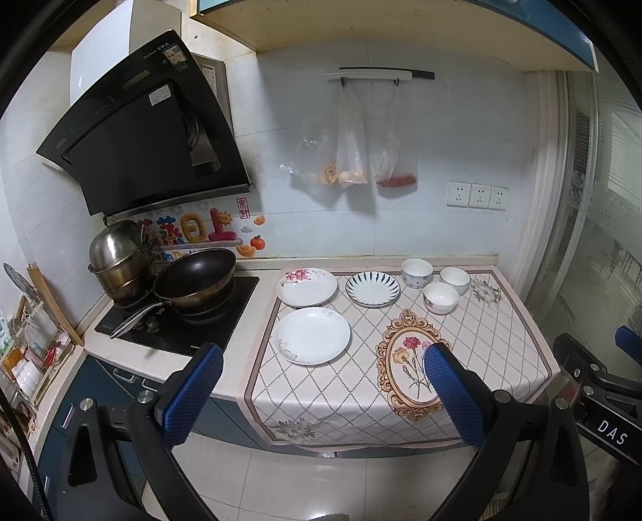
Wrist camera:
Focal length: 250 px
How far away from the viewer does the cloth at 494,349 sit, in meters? That's 0.567 meters.
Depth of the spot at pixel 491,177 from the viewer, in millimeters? About 705 millimeters.
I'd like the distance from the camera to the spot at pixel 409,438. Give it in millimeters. Close to 589 millimeters.
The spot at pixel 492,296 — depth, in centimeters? 75.0 centimeters from the camera.
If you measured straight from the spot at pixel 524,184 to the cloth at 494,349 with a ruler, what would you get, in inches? I get 25.8 inches.
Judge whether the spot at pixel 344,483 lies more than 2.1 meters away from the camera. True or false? False
